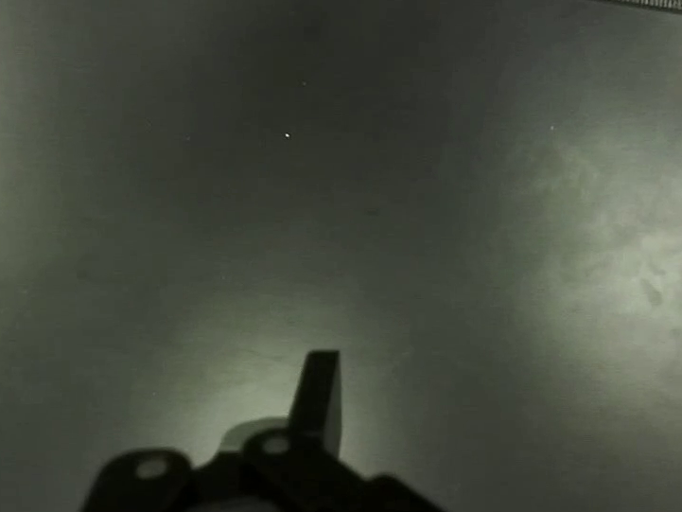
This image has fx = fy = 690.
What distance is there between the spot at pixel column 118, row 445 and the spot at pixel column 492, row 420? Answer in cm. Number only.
23.8

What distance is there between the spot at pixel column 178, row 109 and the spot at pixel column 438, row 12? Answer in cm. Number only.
14.2

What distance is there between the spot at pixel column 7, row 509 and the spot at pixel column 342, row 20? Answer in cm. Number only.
36.4

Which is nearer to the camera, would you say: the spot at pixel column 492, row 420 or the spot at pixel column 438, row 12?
spot at pixel column 438, row 12

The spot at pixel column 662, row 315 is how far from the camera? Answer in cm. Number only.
42.7

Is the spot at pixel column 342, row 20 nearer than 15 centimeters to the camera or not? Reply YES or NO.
NO.

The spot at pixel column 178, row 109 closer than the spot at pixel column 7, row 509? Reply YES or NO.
YES.

